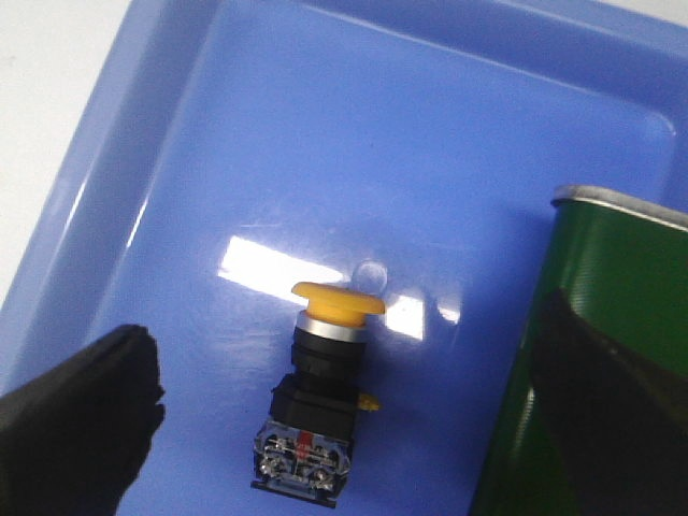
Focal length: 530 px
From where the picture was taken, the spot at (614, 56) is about 8.9 in away.
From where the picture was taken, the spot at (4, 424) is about 2.5 in away.
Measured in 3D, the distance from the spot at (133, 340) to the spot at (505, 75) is 8.5 in.
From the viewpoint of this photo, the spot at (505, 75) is 9.8 in away.
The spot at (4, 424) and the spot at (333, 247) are 7.2 in apart.
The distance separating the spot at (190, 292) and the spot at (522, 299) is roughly 5.8 in.
